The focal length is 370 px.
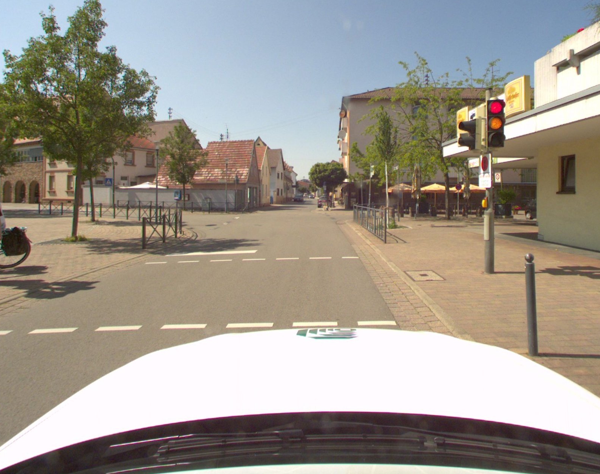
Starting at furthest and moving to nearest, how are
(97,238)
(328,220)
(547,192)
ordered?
(328,220) > (97,238) > (547,192)

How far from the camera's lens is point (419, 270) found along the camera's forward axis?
6.68 metres

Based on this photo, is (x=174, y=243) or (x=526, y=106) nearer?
(x=526, y=106)

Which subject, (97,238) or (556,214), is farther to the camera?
(97,238)

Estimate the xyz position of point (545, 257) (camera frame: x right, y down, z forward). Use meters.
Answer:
(5.13, 0.42, 7.48)

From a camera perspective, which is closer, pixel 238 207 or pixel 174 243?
pixel 174 243

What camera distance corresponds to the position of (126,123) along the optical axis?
10812mm

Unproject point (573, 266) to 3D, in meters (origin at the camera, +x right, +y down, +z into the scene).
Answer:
(5.05, 0.53, 6.59)

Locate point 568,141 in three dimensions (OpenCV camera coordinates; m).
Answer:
(7.04, -2.46, 8.94)

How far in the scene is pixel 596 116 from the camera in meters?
5.95

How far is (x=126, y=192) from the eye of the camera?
123 ft

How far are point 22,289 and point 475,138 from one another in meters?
7.98

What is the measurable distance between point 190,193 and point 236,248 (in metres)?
26.3

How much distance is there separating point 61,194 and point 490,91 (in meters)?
47.7

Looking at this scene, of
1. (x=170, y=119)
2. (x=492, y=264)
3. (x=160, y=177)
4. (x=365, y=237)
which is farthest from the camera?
(x=170, y=119)

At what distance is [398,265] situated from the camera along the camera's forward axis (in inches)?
295

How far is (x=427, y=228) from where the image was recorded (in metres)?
14.0

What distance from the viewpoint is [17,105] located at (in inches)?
398

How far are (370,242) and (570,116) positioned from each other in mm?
6097

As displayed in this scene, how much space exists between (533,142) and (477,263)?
460cm

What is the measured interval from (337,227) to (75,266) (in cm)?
1113

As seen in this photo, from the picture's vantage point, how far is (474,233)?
1215cm

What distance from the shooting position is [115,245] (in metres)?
11.9
